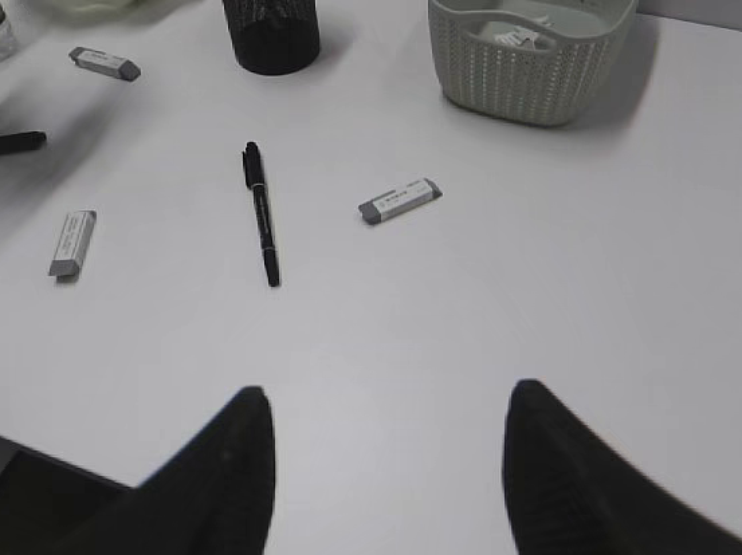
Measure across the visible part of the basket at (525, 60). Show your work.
True size ≈ 13.3 cm
Edges: (435, 63), (612, 63)
Size in the image = 612 - 435 = 177 px
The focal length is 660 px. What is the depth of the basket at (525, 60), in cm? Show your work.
Distance = focal length * true size / size in the image = 660 * 13.3 / 177 = 49.6 cm
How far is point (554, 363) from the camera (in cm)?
40.1
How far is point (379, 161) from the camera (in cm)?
51.1
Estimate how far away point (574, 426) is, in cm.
10.0
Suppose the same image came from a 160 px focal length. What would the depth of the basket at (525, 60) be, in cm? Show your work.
Distance = focal length * true size / size in the image = 160 * 13.3 / 177 = 12.0 cm
